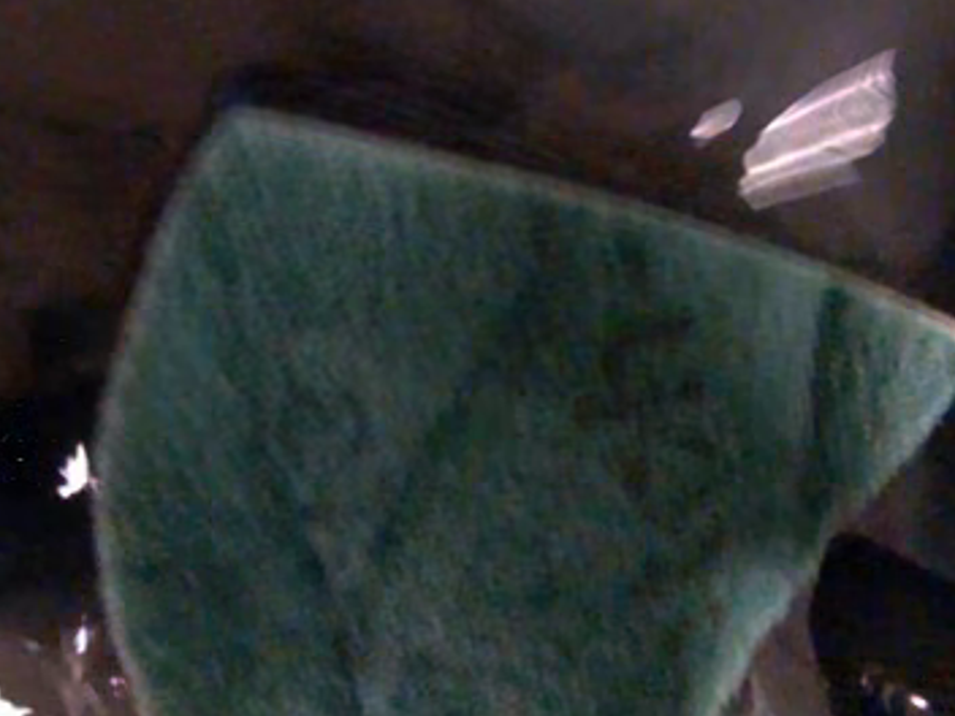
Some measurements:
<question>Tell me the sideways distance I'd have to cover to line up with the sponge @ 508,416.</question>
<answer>0.5 in right</answer>
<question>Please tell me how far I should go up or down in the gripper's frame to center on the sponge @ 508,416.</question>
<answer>0.9 in up</answer>
